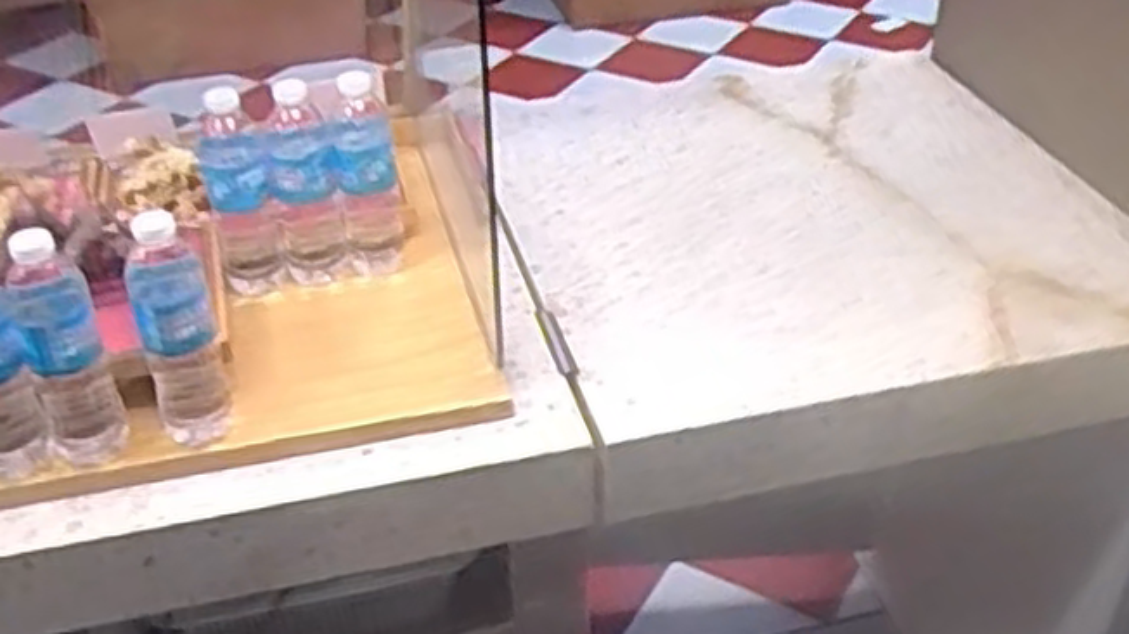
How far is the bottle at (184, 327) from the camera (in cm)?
104.7
